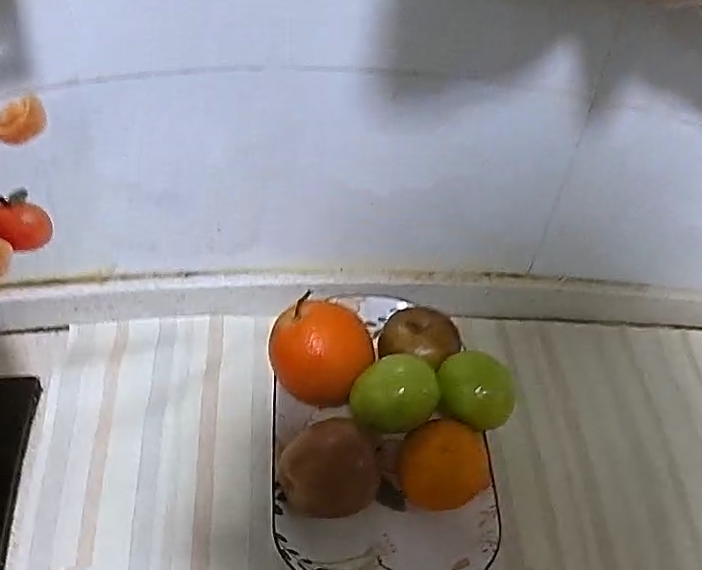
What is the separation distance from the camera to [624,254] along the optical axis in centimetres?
51.4

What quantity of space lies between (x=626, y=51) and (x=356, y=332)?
287mm

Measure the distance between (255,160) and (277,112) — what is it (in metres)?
0.042

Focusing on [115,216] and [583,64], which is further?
[115,216]

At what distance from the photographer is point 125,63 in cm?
34.7

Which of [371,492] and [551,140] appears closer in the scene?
[371,492]

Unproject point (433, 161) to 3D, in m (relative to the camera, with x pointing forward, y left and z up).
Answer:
(0.432, -0.061, 0.094)

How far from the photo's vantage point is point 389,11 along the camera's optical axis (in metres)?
0.345

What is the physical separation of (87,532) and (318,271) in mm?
280

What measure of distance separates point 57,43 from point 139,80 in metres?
0.062

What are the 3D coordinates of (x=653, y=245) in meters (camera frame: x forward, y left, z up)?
(0.505, -0.284, 0.050)

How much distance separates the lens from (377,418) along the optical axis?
14.86 inches

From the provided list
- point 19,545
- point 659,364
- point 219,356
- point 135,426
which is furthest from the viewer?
point 659,364

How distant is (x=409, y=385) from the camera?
37.8cm

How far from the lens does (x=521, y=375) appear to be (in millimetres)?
496

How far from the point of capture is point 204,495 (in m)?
0.385

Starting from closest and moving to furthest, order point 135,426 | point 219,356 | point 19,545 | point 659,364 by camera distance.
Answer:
1. point 19,545
2. point 135,426
3. point 219,356
4. point 659,364

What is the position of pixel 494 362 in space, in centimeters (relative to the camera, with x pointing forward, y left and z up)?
(40.6, -10.2, -5.2)

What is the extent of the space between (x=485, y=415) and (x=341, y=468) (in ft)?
0.358

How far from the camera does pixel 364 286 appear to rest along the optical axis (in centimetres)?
50.1

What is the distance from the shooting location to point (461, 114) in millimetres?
405

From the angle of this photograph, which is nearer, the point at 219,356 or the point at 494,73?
the point at 494,73

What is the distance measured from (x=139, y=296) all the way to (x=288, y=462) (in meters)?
0.214
